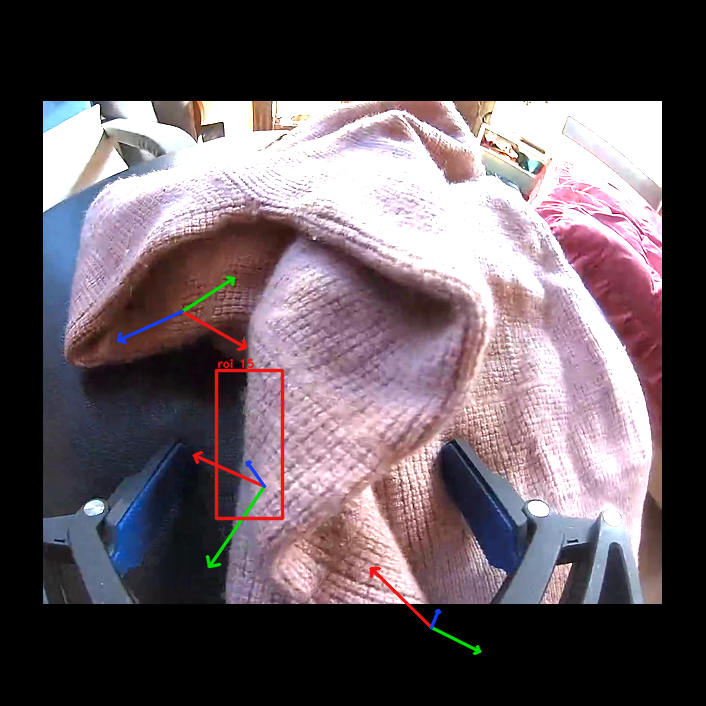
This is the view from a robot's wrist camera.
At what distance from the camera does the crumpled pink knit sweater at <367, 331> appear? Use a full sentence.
Along the camera's viewing axis, the crumpled pink knit sweater at <367, 331> is 8.3 cm out.

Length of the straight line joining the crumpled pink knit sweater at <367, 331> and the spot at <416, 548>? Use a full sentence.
The crumpled pink knit sweater at <367, 331> and the spot at <416, 548> are 7.5 cm apart.

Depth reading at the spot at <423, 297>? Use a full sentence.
The camera sees the spot at <423, 297> at a depth of 8.2 cm.

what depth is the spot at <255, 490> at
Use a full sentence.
The camera sees the spot at <255, 490> at a depth of 6.6 cm.

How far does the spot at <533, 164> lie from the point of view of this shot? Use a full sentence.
In this image, the depth of the spot at <533, 164> is roughly 161.3 cm.

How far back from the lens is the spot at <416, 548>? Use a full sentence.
The depth at the spot at <416, 548> is 8.9 cm.

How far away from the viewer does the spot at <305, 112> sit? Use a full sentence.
The picture puts the spot at <305, 112> at a depth of 80.7 cm.

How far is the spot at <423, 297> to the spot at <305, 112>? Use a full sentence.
The Euclidean distance from the spot at <423, 297> to the spot at <305, 112> measures 109.3 cm.

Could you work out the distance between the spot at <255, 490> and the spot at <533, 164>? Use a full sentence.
The vector from the spot at <255, 490> to the spot at <533, 164> has a length of 246.2 cm.

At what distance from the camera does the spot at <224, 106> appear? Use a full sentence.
Measured from the camera, the spot at <224, 106> is 85.4 cm away.

